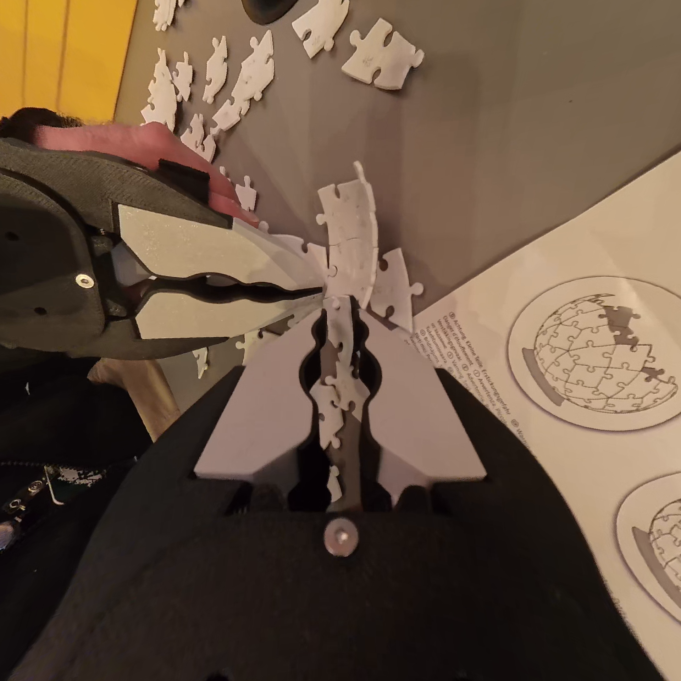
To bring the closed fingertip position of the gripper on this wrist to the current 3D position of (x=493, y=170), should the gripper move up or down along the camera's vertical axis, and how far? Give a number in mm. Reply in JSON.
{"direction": "up", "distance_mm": 52}

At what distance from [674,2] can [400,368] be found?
0.431 feet

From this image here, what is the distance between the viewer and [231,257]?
0.131 metres

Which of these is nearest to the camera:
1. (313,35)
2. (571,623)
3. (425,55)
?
(571,623)

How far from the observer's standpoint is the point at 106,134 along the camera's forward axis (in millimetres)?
124

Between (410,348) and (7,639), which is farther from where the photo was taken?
(7,639)

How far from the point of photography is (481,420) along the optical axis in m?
0.077

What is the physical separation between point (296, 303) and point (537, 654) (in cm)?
14.0

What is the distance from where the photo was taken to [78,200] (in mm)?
104

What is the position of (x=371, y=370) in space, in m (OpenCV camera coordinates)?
(0.011, 0.011, 0.102)

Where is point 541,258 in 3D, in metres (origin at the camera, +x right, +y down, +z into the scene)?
(0.073, -0.030, 0.104)

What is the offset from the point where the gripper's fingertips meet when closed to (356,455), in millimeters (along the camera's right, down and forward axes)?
(9, 79, 7)

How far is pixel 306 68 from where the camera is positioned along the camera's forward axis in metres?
0.167

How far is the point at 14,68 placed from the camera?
0.927ft

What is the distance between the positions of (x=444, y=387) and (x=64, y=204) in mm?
147

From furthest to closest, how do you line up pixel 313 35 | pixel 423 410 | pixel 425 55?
pixel 313 35 → pixel 425 55 → pixel 423 410

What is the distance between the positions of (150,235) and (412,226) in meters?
0.113

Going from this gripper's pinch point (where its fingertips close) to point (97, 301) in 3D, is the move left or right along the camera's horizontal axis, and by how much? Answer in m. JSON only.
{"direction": "left", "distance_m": 0.105}

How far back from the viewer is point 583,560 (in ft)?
0.166

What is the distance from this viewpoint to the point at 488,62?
0.365ft

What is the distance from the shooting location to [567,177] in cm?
9.9

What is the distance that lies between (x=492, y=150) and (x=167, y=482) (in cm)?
15.1

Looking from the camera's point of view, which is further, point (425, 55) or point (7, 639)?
point (7, 639)

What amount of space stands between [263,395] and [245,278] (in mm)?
74

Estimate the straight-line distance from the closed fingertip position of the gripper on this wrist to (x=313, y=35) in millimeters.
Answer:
155

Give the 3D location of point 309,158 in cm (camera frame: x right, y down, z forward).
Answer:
(-1.9, -10.8, 16.9)

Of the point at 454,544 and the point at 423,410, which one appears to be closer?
the point at 454,544
